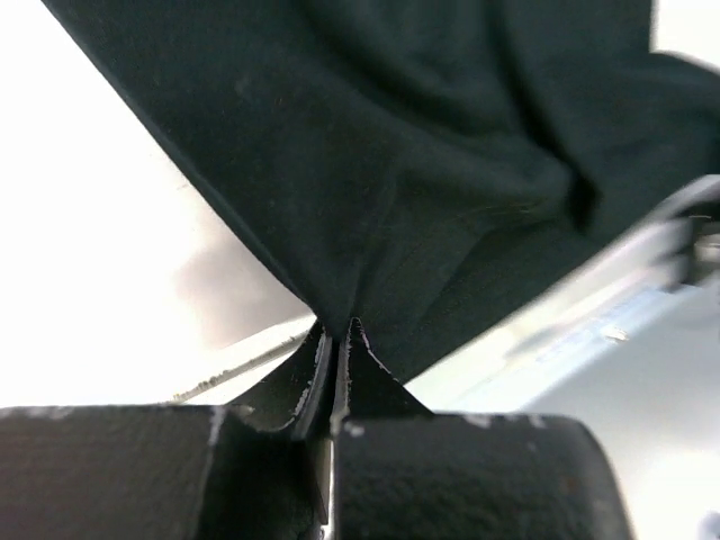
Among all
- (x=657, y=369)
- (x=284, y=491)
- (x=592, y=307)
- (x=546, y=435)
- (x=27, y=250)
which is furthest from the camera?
(x=657, y=369)

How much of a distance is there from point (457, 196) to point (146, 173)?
0.441 ft

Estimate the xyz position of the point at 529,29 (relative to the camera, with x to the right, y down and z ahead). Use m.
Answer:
(0.081, -0.116, 0.208)

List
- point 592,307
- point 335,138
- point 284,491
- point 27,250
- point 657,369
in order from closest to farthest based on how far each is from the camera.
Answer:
point 284,491 → point 27,250 → point 335,138 → point 592,307 → point 657,369

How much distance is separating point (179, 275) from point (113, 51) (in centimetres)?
7.9

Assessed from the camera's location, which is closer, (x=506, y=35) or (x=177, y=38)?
(x=177, y=38)

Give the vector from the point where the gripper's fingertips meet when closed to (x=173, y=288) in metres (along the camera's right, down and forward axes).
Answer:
(-0.066, -0.012, 0.020)

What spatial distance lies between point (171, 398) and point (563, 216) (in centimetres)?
22.1

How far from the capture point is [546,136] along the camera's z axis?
229 millimetres

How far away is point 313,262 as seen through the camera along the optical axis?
0.193 metres

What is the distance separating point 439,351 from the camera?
241 millimetres

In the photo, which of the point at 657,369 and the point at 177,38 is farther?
the point at 657,369

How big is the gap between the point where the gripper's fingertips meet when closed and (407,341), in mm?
86

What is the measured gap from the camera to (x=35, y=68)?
0.443 feet

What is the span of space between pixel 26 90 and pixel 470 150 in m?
0.176

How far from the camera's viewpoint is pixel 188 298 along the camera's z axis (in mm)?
173

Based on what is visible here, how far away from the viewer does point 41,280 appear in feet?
0.488

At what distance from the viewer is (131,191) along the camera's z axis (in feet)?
0.504

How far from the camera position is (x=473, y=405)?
271 mm

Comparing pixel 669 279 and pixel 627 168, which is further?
pixel 669 279

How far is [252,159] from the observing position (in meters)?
0.176

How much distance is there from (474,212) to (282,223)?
3.77 inches

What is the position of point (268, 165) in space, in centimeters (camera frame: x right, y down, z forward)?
(-3.6, -4.4, 17.9)

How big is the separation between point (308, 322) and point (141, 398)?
7.6 cm

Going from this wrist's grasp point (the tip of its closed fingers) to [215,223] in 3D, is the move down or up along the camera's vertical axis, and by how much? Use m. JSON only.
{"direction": "up", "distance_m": 0.037}

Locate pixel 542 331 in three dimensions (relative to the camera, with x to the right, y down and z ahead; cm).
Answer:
(11.8, 3.6, 28.0)

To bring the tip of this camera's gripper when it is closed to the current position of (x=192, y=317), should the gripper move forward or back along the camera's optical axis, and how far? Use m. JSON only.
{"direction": "forward", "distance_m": 0.027}
